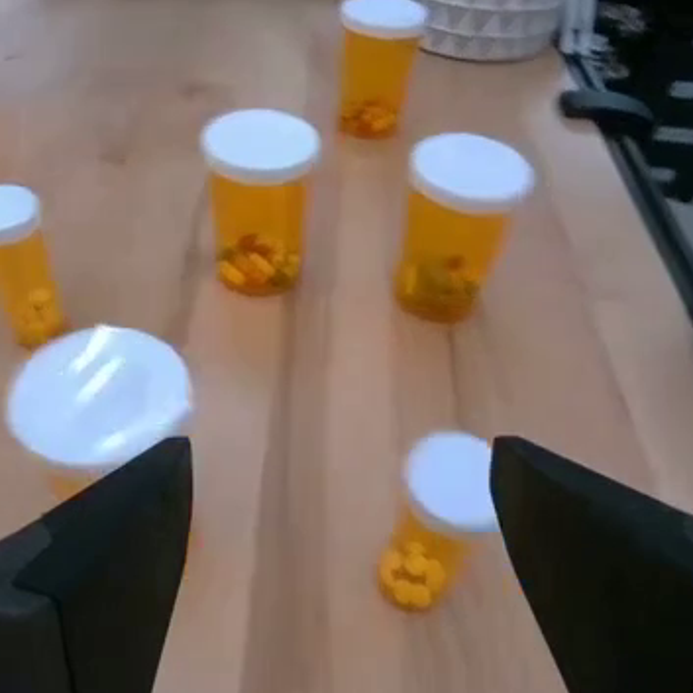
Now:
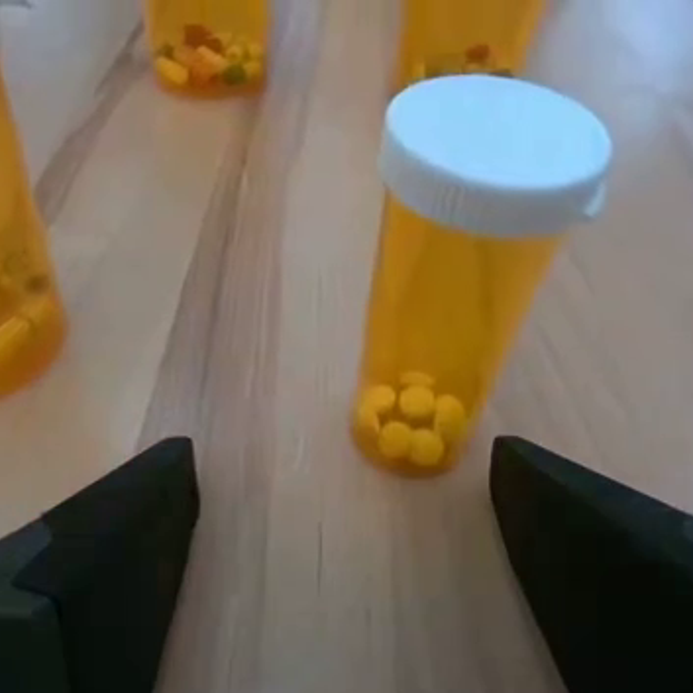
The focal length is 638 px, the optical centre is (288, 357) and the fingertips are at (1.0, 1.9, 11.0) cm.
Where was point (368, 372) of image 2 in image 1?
[387, 541]
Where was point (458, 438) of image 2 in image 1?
[438, 590]
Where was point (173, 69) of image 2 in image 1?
[233, 273]
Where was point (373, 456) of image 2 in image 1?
[391, 600]
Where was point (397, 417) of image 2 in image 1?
[404, 575]
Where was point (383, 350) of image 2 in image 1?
[396, 528]
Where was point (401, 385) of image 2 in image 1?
[406, 552]
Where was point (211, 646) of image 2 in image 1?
out of view
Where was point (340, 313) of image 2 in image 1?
[365, 491]
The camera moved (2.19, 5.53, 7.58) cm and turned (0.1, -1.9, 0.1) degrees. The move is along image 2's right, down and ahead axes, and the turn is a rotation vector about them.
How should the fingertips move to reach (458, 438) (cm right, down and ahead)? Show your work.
In image 1: (438, 590)
Lens distortion: small
With the camera's turn undone = (438, 590) rotated by (-0.1, 1.9, -0.1) degrees = (461, 593)
Parallax in y = 593 - 438 = 155 px
Pixels from centre = 593 - 357 = 236 px
Depth = (focal length × move down - pixels from centre × move ahead) / parallax = (638 × 5.53 - 236 × 7.58) / 155 = (3528.14 - 1788.88) / 155 = 1739.26 / 155 = 11.2 cm
Right of the camera = (x - centre x) × depth / focal length = (458 - 288) × 11.2 / 638 = 3.0 cm
Down from the camera = (y - centre y) × depth / focal length = (438 - 357) × 11.2 / 638 = 1.4 cm
Offset = (right, down, depth) - fingertips = (3.0, 1.4, 11.2) - (1.0, 1.9, 11.0) = (2.0, -0.5, 0.2) cm
Between the fingers? yes
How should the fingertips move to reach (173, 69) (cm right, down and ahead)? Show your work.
In image 1: (233, 273)
Lens distortion: small
With the camera's turn undone = (233, 273) rotated by (-0.1, 1.9, -0.1) degrees = (254, 274)
Parallax in y = 274 - 69 = 205 px
Pixels from centre = 274 - 357 = -83 px
Depth = (focal length × move down - pixels from centre × move ahead) / parallax = (638 × 5.53 - (-83) × 7.58) / 205 = (3528.14 - (-629.14)) / 205 = 4157.28 / 205 = 20.3 cm
Right of the camera = (x - centre x) × depth / focal length = (173 - 288) × 20.3 / 638 = -3.7 cm
Down from the camera = (y - centre y) × depth / focal length = (69 - 357) × 20.3 / 638 = -9.2 cm
Offset = (right, down, depth) - fingertips = (-3.7, -9.2, 20.3) - (1.0, 1.9, 11.0) = (-4.7, -11.1, 9.3) cm
Between the fingers? no
